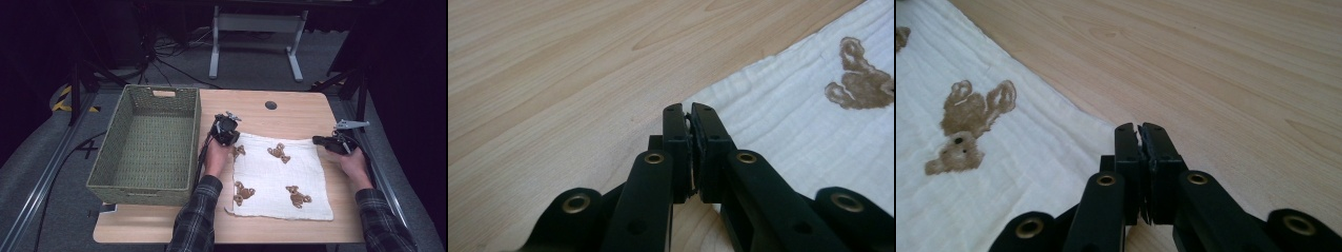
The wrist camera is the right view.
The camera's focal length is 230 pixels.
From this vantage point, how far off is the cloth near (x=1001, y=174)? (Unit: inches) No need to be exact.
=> 6 inches
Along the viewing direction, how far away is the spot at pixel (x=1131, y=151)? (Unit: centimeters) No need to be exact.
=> 8 centimeters
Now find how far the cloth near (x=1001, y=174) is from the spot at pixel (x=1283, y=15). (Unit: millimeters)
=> 277 millimeters
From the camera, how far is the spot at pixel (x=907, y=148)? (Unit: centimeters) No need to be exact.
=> 16 centimeters
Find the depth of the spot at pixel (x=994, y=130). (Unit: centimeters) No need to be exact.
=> 17 centimeters
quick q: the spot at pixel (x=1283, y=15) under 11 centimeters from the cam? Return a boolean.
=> False
